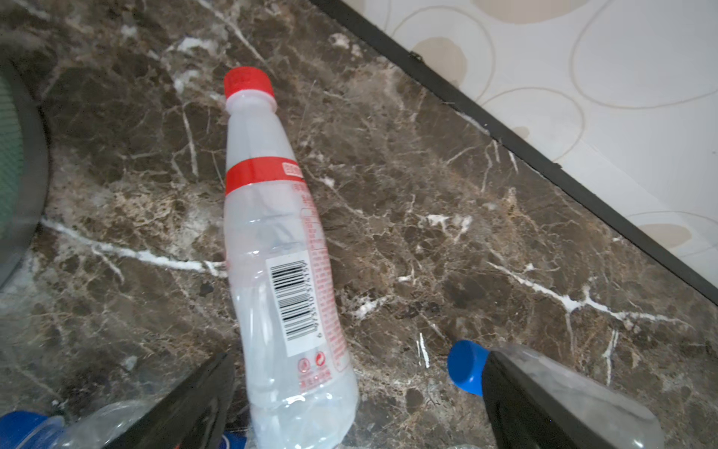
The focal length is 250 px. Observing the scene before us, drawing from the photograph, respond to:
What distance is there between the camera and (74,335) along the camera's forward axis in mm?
146

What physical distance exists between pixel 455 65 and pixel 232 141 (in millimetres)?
214

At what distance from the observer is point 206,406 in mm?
79

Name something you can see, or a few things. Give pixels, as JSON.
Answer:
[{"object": "red-capped clear bottle", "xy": [272, 233]}]

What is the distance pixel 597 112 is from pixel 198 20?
0.331 metres

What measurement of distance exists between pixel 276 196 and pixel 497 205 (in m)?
0.198

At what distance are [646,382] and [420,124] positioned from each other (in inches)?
13.59

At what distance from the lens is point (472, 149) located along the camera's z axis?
0.752 feet

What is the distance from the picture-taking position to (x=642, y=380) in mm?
261

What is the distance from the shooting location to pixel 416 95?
219 millimetres

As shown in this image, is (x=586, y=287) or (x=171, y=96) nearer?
(x=171, y=96)

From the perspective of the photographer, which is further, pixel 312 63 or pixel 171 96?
pixel 312 63

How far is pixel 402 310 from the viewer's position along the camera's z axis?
199 millimetres

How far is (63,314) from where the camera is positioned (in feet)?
0.478

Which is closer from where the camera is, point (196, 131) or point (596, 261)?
point (196, 131)

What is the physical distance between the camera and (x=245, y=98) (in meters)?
0.154

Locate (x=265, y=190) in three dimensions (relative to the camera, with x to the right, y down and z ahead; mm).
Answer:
(-49, -18, 137)

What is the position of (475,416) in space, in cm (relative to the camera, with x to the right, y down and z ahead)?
(9.9, 14.9, 20.8)
